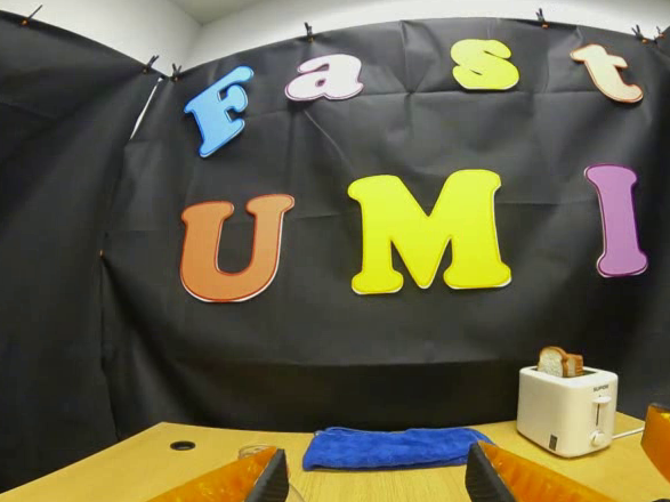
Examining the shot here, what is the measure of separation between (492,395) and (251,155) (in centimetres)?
84.6

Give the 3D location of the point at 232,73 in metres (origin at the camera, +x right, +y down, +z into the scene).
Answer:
(-0.337, -0.642, 0.999)

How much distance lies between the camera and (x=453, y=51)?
0.87 meters

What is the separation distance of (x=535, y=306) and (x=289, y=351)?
52.2 centimetres

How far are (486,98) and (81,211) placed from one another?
3.570 feet

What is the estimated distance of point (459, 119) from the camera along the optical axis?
0.80 m

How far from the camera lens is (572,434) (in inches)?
15.53

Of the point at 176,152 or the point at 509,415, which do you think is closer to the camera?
the point at 509,415

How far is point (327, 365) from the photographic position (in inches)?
27.43

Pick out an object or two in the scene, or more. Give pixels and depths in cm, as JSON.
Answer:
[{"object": "white toaster", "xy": [566, 409], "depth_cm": 41.2}]

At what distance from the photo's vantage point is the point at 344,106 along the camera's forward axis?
0.88 m

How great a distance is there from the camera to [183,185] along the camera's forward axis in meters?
0.91

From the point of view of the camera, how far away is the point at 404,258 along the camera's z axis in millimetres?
730

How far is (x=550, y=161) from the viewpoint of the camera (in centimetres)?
72.4

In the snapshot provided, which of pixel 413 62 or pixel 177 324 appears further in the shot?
pixel 413 62

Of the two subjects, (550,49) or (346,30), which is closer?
(550,49)

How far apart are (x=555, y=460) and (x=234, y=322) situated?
68.2 cm

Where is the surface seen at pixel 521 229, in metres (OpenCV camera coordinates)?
(0.391, -0.062, 0.704)
